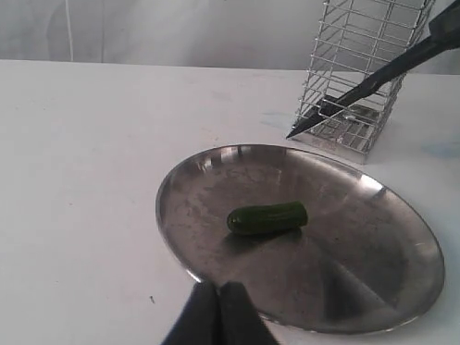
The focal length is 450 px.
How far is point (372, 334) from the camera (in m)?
0.319
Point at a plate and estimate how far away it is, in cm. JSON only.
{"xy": [360, 270], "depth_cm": 38.9}
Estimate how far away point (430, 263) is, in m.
0.402
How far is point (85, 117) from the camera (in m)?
0.544
